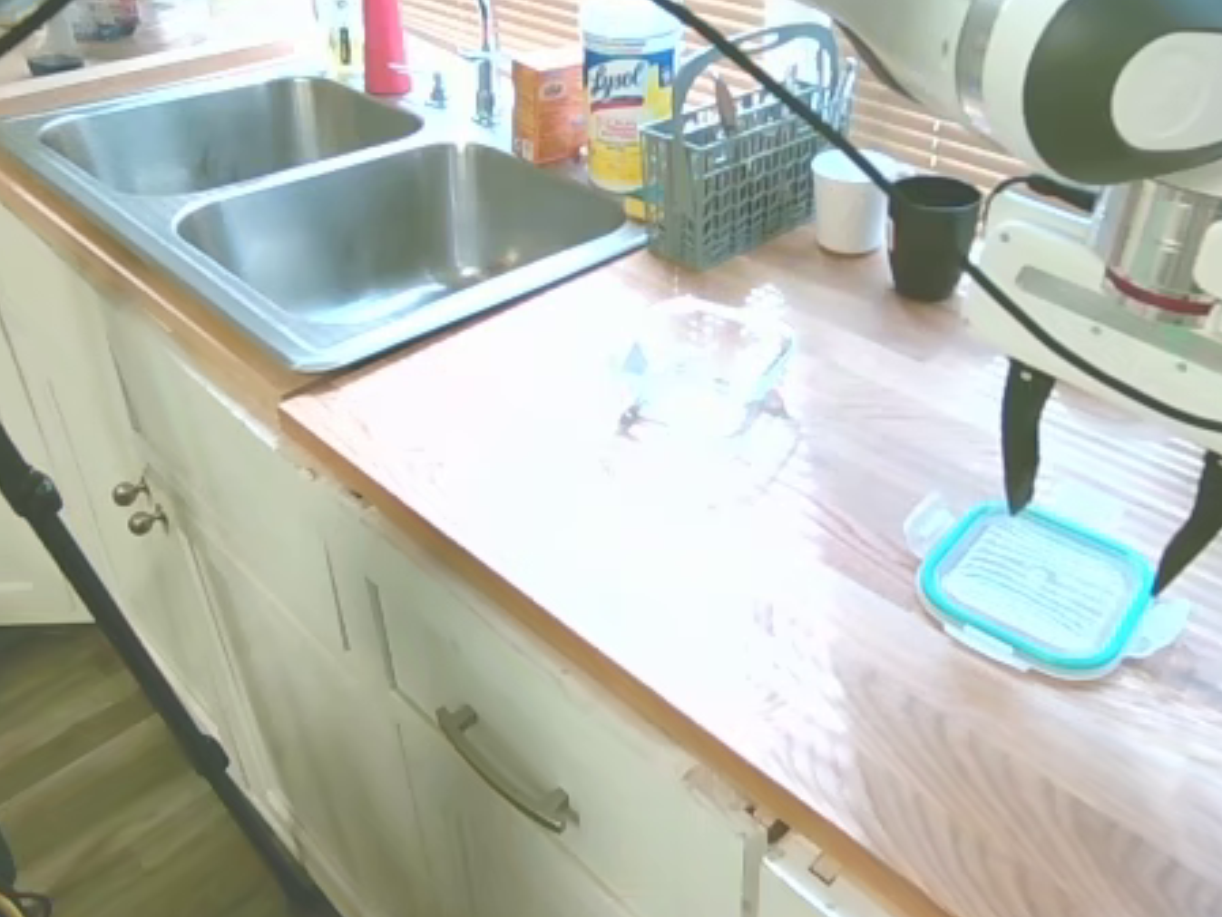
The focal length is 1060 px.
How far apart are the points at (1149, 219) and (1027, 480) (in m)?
0.185
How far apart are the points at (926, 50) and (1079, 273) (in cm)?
15.0
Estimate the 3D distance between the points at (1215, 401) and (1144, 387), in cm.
3.3
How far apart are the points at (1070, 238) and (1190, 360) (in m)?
0.080
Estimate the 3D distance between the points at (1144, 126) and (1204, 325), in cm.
13.7
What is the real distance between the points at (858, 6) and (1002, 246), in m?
0.154
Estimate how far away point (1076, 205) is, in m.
0.527
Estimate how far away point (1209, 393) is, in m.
0.490
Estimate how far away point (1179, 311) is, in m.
0.481
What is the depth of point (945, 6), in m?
0.428
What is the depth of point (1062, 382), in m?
0.570
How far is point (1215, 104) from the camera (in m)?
0.390
